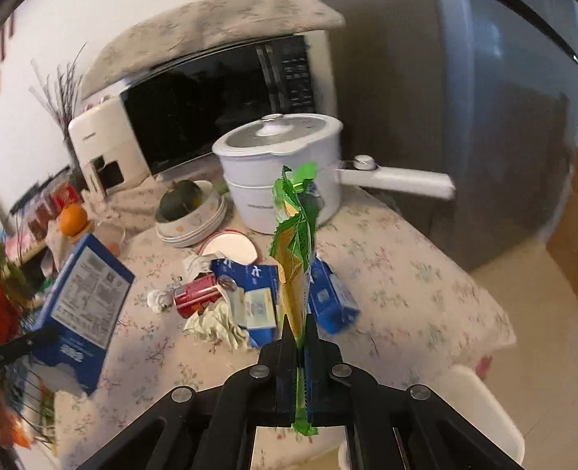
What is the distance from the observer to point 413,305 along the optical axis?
30.8 centimetres

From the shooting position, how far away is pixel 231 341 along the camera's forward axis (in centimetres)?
28.8

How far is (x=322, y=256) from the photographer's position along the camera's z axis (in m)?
0.416

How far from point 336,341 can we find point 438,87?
0.482 m

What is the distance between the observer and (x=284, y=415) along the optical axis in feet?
0.200

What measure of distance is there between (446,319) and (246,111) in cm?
57.3

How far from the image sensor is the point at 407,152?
55.0cm

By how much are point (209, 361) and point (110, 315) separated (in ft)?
0.483

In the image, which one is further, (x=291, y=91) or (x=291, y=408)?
(x=291, y=91)

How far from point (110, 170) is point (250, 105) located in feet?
1.433

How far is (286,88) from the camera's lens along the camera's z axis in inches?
20.45

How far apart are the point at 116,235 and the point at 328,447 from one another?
2.103ft

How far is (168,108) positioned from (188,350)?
501 mm

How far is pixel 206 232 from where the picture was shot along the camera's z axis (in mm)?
494

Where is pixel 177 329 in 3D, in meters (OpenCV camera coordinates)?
(-0.179, 0.146, 0.353)

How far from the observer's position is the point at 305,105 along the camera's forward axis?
21.98 inches

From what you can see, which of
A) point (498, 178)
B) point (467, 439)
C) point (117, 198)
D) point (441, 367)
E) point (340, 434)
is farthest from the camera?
point (117, 198)

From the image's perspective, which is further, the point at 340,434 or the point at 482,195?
the point at 482,195

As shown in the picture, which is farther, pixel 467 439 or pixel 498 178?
pixel 498 178

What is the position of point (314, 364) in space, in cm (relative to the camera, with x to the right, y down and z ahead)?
(0.9, 4.5, 7.9)

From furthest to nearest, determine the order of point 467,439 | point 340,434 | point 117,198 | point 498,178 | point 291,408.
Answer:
point 117,198
point 498,178
point 340,434
point 291,408
point 467,439

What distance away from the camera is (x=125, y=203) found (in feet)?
1.987

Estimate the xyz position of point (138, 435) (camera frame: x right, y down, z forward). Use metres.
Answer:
(-0.043, 0.053, 0.043)
